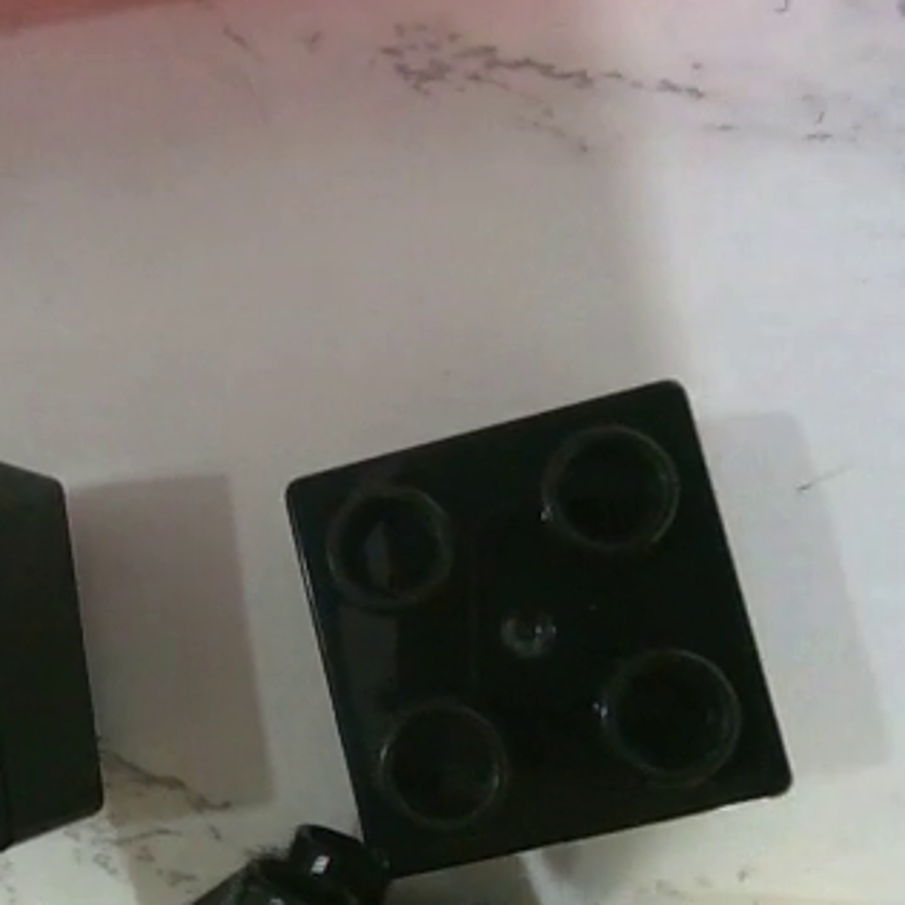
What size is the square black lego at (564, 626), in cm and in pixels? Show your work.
Actual span ≈ 3.1 cm
Opposite edges: (330, 685), (738, 583)
Span in the image = √((738 − 330)² + (685 − 583)²) = 421 px
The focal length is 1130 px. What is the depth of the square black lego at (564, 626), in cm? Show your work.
Distance = focal length × actual span ÷ span in the image = 1130 × 3.1 ÷ 421 = 8.3 cm
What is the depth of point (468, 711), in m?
0.08
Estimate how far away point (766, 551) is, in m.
0.10
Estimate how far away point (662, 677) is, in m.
0.08
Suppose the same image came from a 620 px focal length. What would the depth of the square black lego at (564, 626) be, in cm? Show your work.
Distance = focal length × actual span ÷ span in the image = 620 × 3.1 ÷ 421 = 4.6 cm
